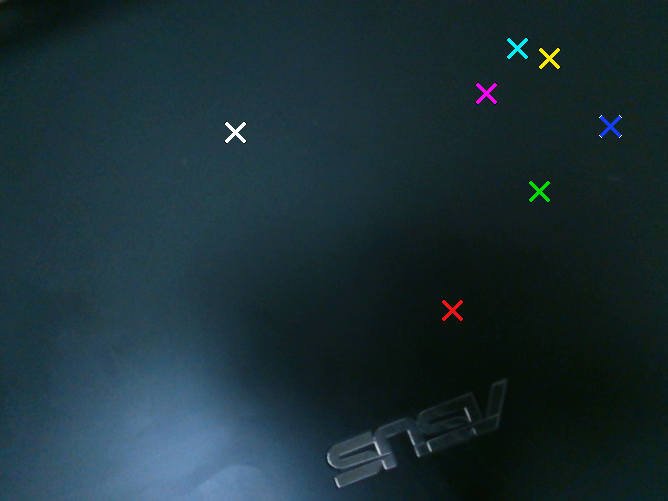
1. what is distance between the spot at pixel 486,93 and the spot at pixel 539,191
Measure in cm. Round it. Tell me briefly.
Estimated: 4 cm.
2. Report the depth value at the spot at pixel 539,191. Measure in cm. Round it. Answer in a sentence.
It's about 21 cm away.
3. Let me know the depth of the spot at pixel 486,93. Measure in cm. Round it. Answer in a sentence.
It's about 20 cm away.
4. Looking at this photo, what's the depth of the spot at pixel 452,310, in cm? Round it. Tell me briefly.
About 21 cm from the camera.
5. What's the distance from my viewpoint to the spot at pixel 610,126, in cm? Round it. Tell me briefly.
Maybe 21 cm.
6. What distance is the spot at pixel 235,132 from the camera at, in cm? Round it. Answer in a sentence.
I'd say 20 cm.
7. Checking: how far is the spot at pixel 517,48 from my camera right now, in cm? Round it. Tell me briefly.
Roughly 20 cm.
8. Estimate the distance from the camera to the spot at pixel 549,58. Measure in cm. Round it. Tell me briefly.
Maybe 20 cm.
